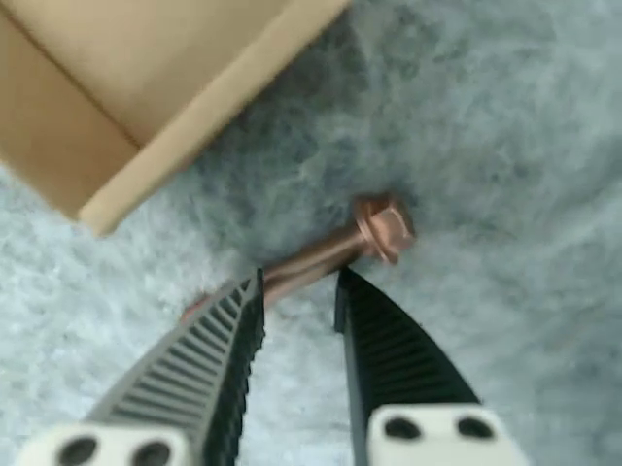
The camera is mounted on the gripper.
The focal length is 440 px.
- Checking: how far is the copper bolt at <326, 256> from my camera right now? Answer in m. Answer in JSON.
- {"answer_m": 0.125}
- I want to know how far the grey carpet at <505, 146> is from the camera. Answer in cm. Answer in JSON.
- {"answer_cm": 11.0}
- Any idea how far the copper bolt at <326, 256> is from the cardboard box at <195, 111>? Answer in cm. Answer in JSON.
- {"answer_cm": 5.8}
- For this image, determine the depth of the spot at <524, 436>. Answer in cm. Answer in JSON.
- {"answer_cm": 14.1}
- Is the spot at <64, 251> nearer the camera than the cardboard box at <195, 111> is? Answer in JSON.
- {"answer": false}
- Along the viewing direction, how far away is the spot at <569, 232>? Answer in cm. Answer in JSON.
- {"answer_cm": 11.8}
